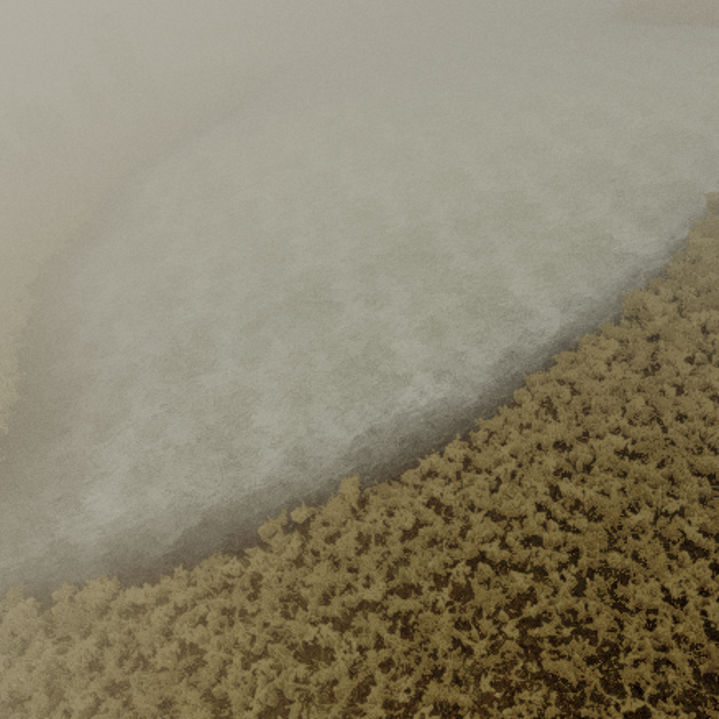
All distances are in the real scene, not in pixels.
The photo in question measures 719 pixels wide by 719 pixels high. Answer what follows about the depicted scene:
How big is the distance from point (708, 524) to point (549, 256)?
39.1 ft

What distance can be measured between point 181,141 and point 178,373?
96.6 feet

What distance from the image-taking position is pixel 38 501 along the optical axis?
16.0 m

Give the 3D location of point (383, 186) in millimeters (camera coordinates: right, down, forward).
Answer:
(1349, -9597, 28469)

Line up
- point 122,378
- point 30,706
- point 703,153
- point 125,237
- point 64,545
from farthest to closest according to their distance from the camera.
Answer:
point 125,237 > point 703,153 > point 122,378 > point 64,545 > point 30,706

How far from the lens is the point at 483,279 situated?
19.9 m

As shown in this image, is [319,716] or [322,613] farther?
[322,613]

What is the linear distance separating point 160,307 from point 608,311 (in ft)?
58.5

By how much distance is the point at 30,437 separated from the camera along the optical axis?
714 inches

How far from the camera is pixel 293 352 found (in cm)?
1888

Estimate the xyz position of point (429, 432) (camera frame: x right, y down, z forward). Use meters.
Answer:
(1.96, 1.99, 14.61)

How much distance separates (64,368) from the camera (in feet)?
68.3

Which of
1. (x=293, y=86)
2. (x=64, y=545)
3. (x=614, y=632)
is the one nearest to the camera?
(x=614, y=632)

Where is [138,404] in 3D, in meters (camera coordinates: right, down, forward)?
(-7.47, 1.47, 18.37)

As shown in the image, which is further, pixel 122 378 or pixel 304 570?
pixel 122 378

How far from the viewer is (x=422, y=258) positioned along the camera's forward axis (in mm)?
21910

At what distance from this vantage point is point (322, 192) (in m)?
29.3

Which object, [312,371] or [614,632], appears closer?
[614,632]

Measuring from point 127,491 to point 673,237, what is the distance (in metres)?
20.5

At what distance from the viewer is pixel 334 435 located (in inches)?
607
